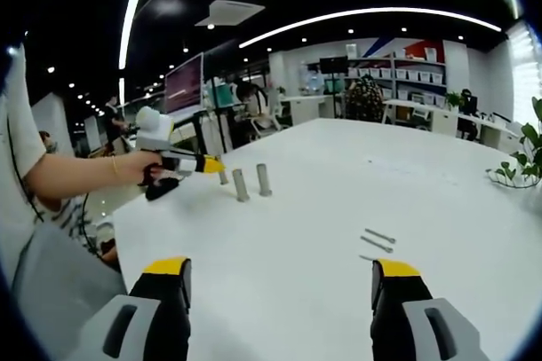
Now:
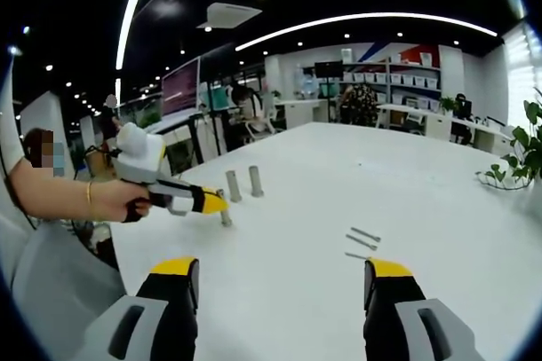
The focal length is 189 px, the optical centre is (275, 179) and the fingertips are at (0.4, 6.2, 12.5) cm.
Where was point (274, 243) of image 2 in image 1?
[283, 244]
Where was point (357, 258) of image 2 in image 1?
[371, 261]
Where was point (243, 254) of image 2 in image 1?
[250, 255]
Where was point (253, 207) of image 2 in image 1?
[261, 206]
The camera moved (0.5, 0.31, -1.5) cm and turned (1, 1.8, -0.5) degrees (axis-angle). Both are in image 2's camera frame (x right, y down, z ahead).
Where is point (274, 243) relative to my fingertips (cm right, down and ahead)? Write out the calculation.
Same point in image 1: (283, 244)
Lens distortion: small
Corrected for the turn = (283, 244) rotated by (-1, -1.8, 0.5) degrees = (277, 248)
Disparity in y = 248 - 243 = 5 px, too small to triangulate
Depth by eye ≈ 27.2 cm
Right of the camera ≈ -0.2 cm
Down from the camera ≈ 9.7 cm
Offset = (right, down, depth) - fingertips = (-0.2, 9.7, 27.2) - (0.4, 6.2, 12.5) = (-0.6, 3.5, 14.7) cm
Between the fingers? no
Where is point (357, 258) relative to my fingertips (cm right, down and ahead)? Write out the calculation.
Same point in image 1: (371, 261)
Lens distortion: too large to triangulate
Depth by eye ≈ 22.1 cm
Right of the camera ≈ 11.1 cm
Down from the camera ≈ 10.7 cm
Offset = (right, down, depth) - fingertips = (11.1, 10.7, 22.1) - (0.4, 6.2, 12.5) = (10.7, 4.5, 9.6) cm
Between the fingers? no
